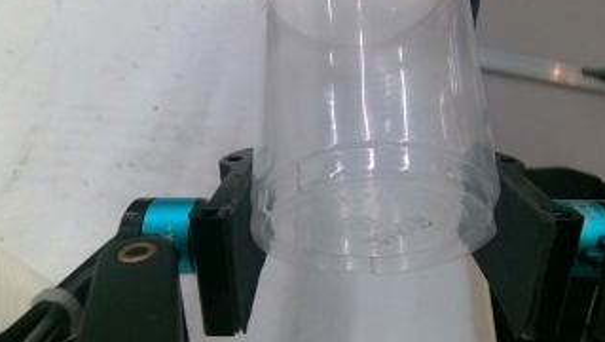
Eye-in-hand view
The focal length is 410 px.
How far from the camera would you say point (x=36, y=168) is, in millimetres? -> 249
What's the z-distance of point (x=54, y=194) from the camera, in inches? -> 9.4
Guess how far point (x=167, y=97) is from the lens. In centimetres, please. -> 28.4
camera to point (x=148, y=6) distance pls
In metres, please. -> 0.338
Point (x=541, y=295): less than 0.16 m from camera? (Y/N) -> Y
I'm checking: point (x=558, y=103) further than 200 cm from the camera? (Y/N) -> N
